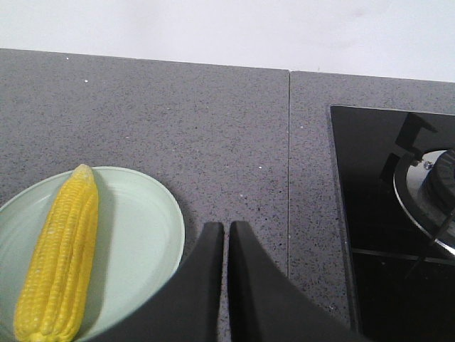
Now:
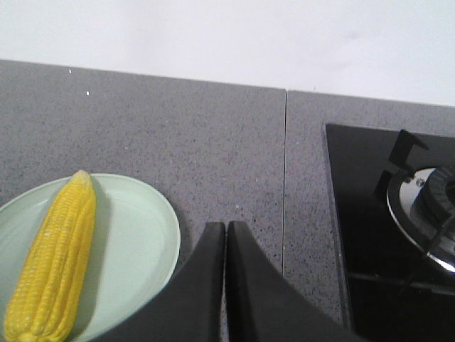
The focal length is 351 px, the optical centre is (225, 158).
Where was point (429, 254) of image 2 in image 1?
[436, 240]
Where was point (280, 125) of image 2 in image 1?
[283, 108]
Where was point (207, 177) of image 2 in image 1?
[211, 165]
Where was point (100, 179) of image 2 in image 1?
[102, 172]
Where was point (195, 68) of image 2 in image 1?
[195, 50]
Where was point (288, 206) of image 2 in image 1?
[293, 193]
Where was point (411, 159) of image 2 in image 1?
[419, 141]
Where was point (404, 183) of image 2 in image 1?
[411, 166]
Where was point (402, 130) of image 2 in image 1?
[410, 113]
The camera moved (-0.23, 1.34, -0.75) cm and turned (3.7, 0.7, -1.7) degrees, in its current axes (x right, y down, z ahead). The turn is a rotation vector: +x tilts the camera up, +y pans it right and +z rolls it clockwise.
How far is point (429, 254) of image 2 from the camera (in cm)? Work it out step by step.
Same point in image 1: (436, 240)
Lens distortion: small
Without the rotation = (436, 240) rotated by (-3.7, -0.7, 1.7) degrees = (431, 270)
Shift in y = 270 - 254 = 16 px
Pixels from centre = 270 - 158 = 112 px
Depth = (focal length × move down - pixels from centre × move ahead) / shift = (351 × 1.34 - 112 × (-0.75)) / 16 = (470.34 - (-84)) / 16 = 554.34 / 16 = 34.6 cm
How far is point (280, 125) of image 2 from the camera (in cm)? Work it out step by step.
Same point in image 1: (283, 108)
Lens distortion: small
Without the rotation = (283, 108) rotated by (-3.7, -0.7, 1.7) degrees = (279, 133)
Shift in y = 133 - 125 = 8 px, too small to triangulate
Depth by eye ≈ 54.0 cm
